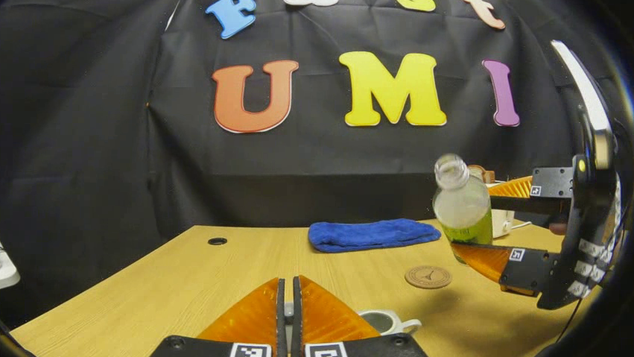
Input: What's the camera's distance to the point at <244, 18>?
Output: About 72.1 centimeters
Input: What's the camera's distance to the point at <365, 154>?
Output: About 69.4 centimeters
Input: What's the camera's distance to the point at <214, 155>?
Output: About 71.6 centimeters
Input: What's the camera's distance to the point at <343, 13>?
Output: About 69.2 centimeters
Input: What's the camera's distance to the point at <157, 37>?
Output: About 66.4 centimeters
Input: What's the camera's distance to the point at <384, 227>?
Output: About 60.4 centimeters
